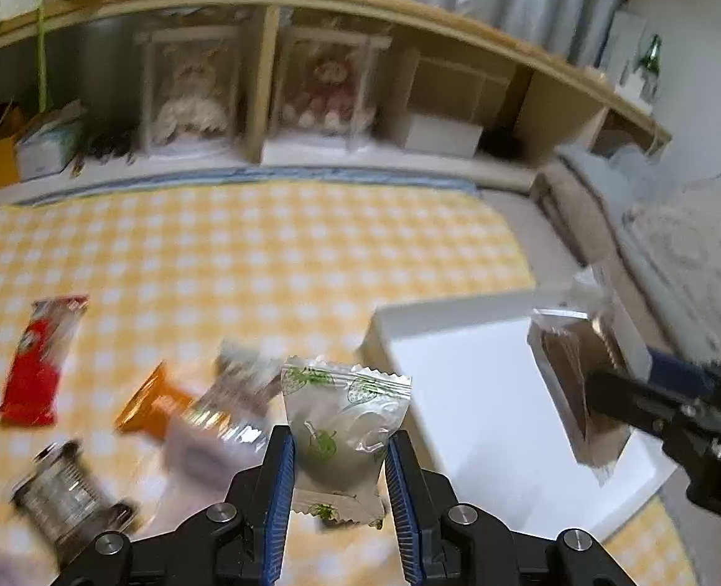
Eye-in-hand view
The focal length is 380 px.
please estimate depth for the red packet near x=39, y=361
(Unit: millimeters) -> 250 mm
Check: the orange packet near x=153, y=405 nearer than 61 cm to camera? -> Yes
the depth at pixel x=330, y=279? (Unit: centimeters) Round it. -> 43 cm
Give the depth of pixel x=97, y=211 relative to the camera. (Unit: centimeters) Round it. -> 41 cm
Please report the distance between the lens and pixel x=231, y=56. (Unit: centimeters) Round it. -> 50 cm
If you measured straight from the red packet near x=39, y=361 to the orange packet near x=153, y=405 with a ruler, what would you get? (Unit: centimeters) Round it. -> 12 cm
